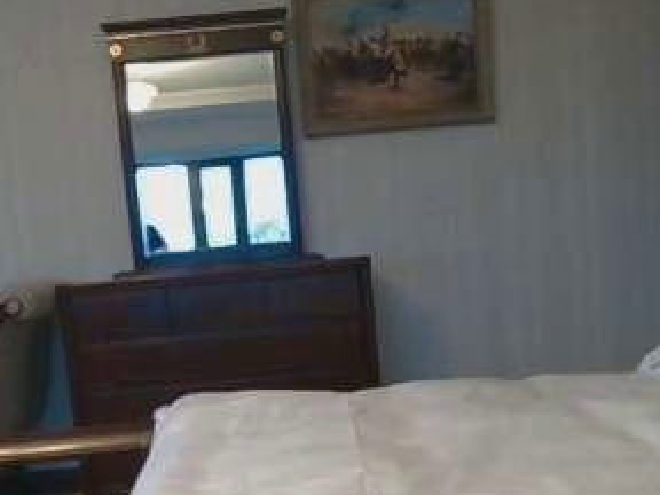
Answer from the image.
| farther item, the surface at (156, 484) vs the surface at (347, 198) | The surface at (347, 198) |
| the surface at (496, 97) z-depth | 13 feet |
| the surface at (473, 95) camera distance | 13 feet |
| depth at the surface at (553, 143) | 13 feet |
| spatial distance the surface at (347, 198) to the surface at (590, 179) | 3 feet |
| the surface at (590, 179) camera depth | 13 feet |
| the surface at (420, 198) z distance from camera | 13 feet |
